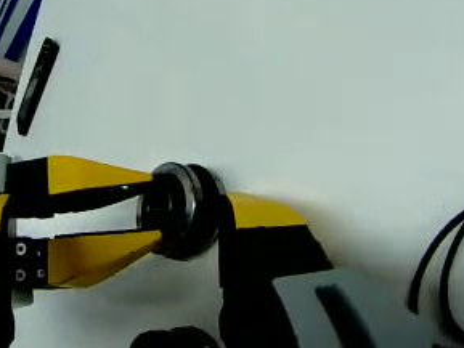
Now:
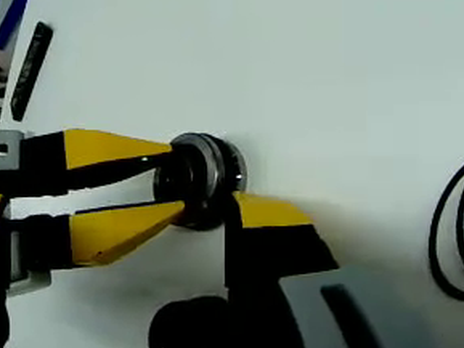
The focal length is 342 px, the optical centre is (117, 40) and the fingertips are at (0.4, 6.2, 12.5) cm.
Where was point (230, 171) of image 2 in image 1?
[210, 199]
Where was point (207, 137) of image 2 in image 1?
[189, 166]
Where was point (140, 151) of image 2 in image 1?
[121, 179]
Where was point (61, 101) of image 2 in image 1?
[64, 119]
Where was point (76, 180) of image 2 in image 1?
[59, 204]
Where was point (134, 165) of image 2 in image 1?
[114, 193]
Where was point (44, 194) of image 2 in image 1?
[31, 216]
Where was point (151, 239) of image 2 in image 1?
[130, 266]
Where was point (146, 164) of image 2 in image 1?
[128, 192]
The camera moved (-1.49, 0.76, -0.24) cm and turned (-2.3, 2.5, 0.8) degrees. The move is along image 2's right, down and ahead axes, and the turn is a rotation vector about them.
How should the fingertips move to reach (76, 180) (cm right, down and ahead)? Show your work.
Same point in image 1: (59, 204)
Lens distortion: too large to triangulate
Estimated depth ≈ 14.3 cm
Right of the camera ≈ -1.8 cm
Down from the camera ≈ 6.3 cm
Offset = (right, down, depth) - fingertips = (-1.8, 6.3, 14.3) - (0.4, 6.2, 12.5) = (-2.2, 0.1, 1.8) cm
Between the fingers? no
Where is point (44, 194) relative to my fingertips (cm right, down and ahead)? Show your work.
Same point in image 1: (31, 216)
Lens distortion: too large to triangulate
Estimated depth ≈ 14.7 cm
Right of the camera ≈ -3.5 cm
Down from the camera ≈ 7.3 cm
Offset = (right, down, depth) - fingertips = (-3.5, 7.3, 14.7) - (0.4, 6.2, 12.5) = (-3.9, 1.1, 2.2) cm
Between the fingers? no
